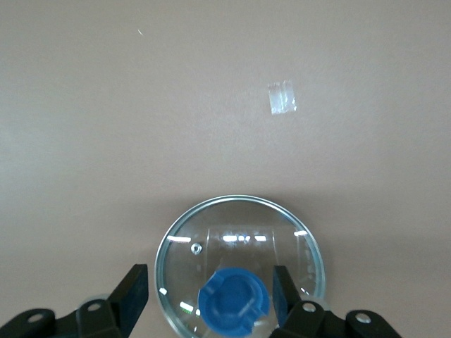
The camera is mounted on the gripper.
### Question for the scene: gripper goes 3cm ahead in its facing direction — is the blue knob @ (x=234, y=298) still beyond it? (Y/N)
Y

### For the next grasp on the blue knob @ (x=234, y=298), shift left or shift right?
Right

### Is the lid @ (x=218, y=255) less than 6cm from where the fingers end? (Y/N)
N

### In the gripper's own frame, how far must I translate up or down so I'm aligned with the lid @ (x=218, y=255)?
Down by 3.3cm

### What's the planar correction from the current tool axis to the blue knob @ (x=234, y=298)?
Right by 1.6cm and down by 5.2cm

